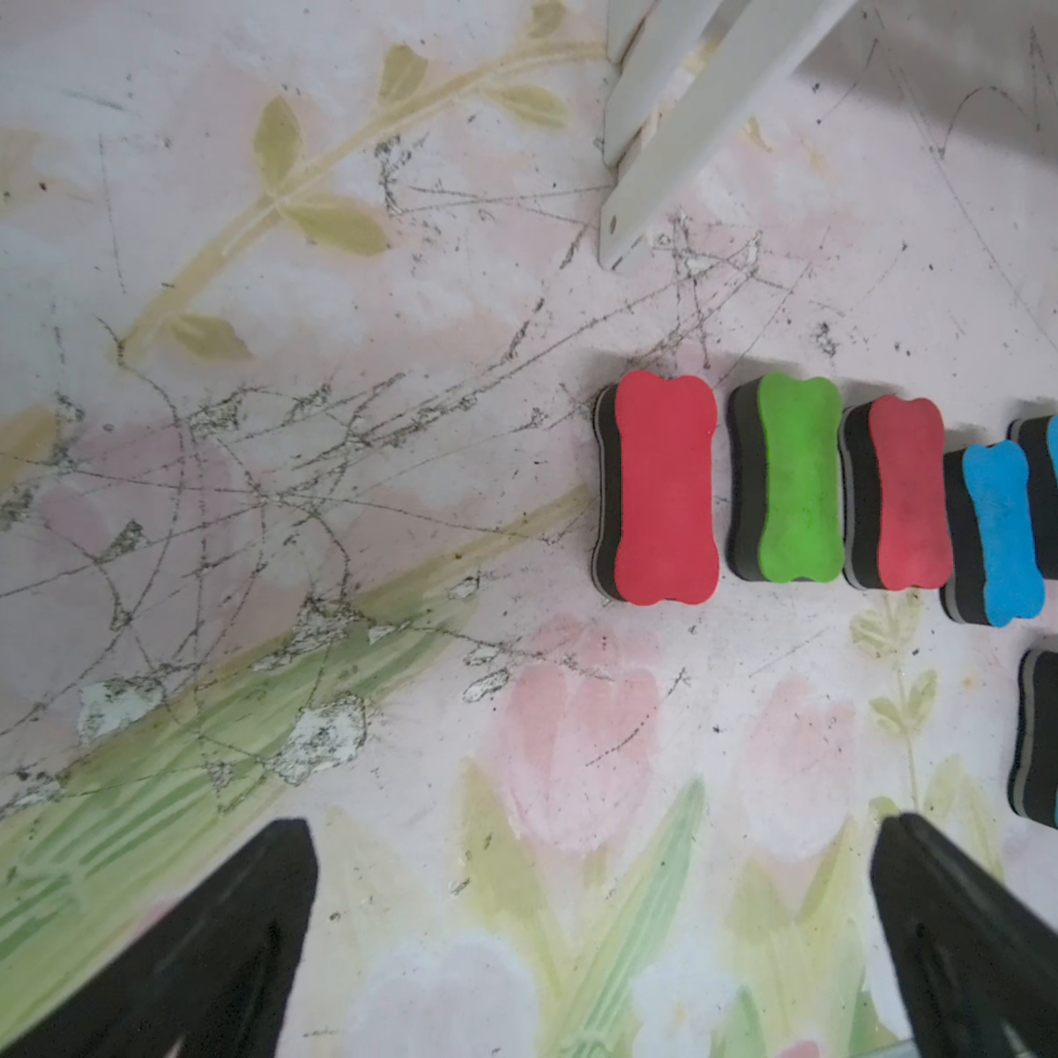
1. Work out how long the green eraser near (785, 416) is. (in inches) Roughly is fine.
That's around 3 inches.
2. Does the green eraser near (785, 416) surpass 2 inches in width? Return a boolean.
False
